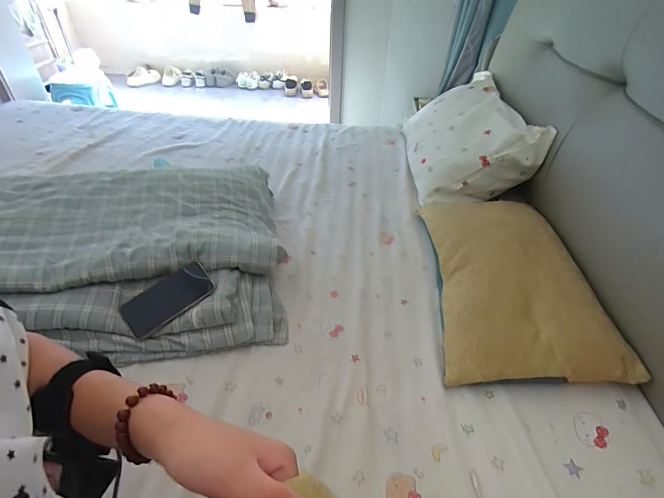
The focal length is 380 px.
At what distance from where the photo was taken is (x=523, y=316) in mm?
668

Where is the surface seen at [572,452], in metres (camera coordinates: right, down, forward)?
(0.357, 0.303, 0.562)

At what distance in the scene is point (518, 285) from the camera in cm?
71.2

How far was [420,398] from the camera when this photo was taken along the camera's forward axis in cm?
63.5

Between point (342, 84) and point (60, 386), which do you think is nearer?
point (60, 386)

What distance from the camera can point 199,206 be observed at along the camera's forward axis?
86.1 centimetres

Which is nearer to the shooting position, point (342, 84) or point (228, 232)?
point (228, 232)

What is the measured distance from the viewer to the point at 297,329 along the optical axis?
73.5 cm

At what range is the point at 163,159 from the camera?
47.34 inches

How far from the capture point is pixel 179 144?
130.8 cm

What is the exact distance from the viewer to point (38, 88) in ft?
7.040

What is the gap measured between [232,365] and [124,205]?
0.441m

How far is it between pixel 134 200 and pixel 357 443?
681 mm

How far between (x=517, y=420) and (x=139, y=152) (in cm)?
126.1

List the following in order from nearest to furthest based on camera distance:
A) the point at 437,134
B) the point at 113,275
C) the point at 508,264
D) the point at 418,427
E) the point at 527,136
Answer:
the point at 418,427 → the point at 113,275 → the point at 508,264 → the point at 527,136 → the point at 437,134

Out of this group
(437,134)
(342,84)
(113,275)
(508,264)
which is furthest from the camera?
(342,84)

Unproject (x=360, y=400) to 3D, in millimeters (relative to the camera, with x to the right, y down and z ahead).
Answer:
(48, 255, 633)

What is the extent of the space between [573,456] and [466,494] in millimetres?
178

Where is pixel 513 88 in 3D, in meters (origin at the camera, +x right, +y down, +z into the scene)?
(0.519, -0.459, 1.082)

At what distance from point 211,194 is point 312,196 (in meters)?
0.302

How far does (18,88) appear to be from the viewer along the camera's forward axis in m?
2.104

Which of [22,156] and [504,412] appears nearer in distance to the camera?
[504,412]

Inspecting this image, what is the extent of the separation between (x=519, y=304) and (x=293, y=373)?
0.426 meters
